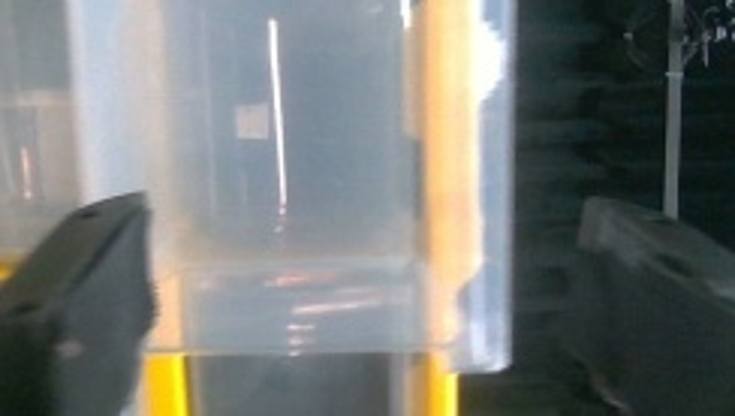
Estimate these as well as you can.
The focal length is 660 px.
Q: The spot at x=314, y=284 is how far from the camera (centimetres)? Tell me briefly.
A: The camera is separated from the spot at x=314, y=284 by 21.8 centimetres.
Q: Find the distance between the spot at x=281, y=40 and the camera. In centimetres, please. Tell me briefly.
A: The range from the camera to the spot at x=281, y=40 is 20.9 centimetres.
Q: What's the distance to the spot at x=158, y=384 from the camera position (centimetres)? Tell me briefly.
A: Measured from the camera, the spot at x=158, y=384 is 21.7 centimetres away.
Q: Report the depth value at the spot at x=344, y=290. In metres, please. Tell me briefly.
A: The distance from the camera to the spot at x=344, y=290 is 0.219 metres.
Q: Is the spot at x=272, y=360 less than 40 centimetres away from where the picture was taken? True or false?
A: True
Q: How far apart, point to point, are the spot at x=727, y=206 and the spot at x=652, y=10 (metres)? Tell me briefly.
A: The spot at x=652, y=10 lies at a distance from the spot at x=727, y=206 of about 0.673 metres.
